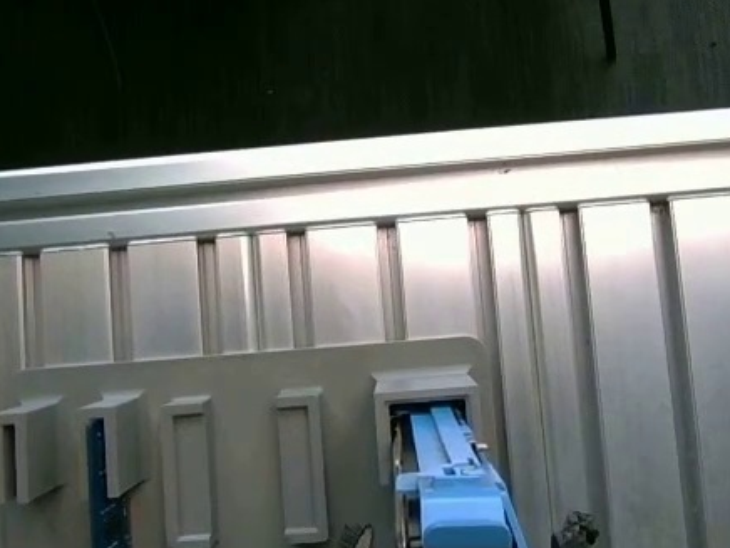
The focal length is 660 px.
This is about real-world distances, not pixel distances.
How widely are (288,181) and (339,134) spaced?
2.587ft

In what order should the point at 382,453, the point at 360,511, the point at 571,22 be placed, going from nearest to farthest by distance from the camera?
the point at 382,453, the point at 360,511, the point at 571,22

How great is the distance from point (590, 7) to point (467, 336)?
93.4 centimetres

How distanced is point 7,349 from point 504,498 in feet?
0.76

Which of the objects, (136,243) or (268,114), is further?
(268,114)

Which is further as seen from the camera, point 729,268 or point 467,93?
point 467,93

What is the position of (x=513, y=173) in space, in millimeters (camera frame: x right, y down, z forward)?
(64, -43, 280)

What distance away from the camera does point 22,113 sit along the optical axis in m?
1.08

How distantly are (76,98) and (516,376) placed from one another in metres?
1.01

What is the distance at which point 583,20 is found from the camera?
1.03 metres

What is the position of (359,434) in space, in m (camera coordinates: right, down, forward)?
(-0.002, 0.065, 0.272)

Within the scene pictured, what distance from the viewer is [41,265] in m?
0.28

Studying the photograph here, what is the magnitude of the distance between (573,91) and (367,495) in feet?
2.99

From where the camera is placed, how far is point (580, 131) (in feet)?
0.91

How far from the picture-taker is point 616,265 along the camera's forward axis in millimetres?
280

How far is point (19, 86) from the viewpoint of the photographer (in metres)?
1.08

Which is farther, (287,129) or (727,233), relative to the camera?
(287,129)

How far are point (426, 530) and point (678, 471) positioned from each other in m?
0.20

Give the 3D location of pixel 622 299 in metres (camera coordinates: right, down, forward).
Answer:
(0.110, 0.011, 0.280)

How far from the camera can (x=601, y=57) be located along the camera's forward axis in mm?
1027

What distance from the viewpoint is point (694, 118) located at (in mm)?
276

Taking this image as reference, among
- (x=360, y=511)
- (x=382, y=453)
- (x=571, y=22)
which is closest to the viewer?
(x=382, y=453)

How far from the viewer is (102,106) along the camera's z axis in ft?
3.51
